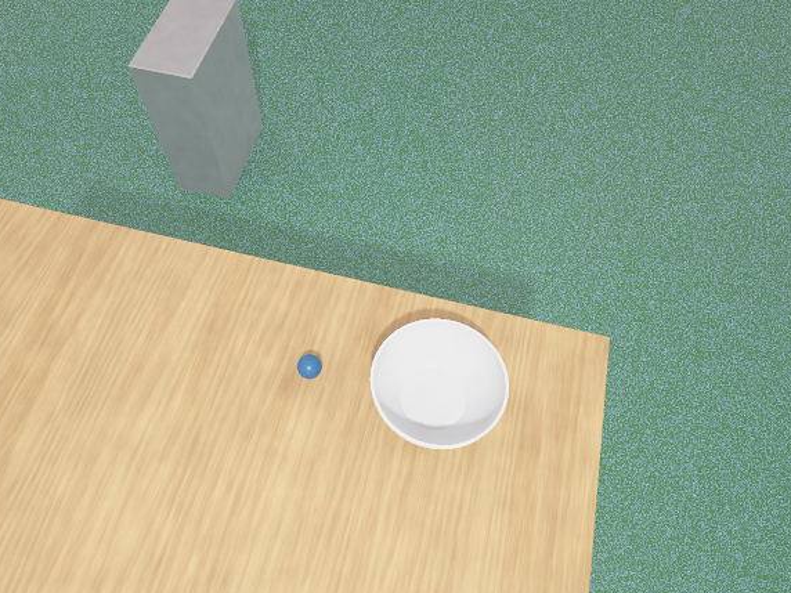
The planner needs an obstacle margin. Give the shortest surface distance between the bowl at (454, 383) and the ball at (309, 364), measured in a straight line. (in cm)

8.8 cm

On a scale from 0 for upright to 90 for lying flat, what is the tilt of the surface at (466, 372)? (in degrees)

42 deg

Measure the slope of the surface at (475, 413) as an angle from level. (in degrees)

50 deg

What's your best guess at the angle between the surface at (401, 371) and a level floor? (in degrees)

47 deg

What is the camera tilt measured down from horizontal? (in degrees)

60 deg

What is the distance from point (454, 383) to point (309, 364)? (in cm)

22.1 cm

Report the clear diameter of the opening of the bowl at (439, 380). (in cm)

18.3 cm

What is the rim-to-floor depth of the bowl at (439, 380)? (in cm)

7.5 cm

